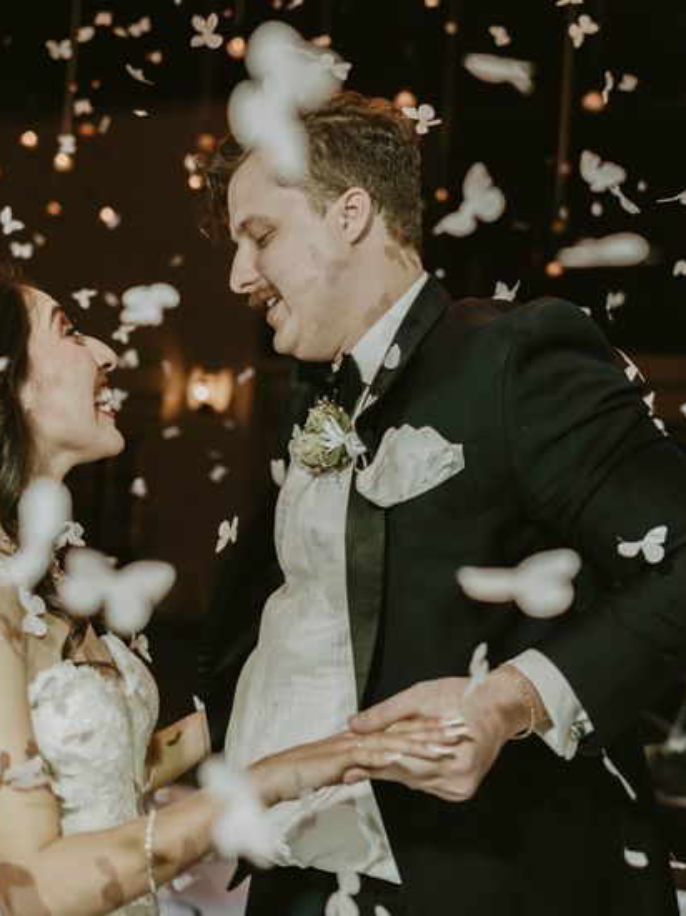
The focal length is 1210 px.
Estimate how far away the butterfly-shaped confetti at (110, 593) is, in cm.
260.0
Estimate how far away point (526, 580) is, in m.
1.658
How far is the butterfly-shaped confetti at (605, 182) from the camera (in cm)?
248.4
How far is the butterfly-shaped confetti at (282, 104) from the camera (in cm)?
203.1
